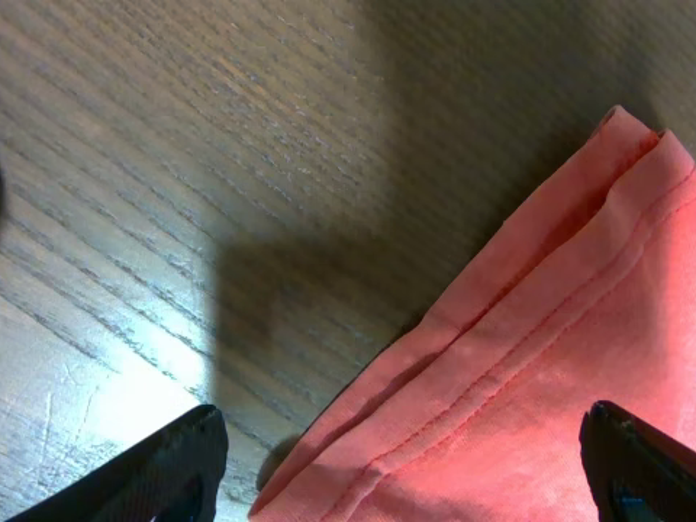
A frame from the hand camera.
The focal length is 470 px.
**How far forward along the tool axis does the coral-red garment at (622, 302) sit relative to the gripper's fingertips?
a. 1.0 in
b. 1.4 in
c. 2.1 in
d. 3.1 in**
c

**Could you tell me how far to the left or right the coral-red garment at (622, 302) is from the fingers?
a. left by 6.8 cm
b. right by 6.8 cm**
b

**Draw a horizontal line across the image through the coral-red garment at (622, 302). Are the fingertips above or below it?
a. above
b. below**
b

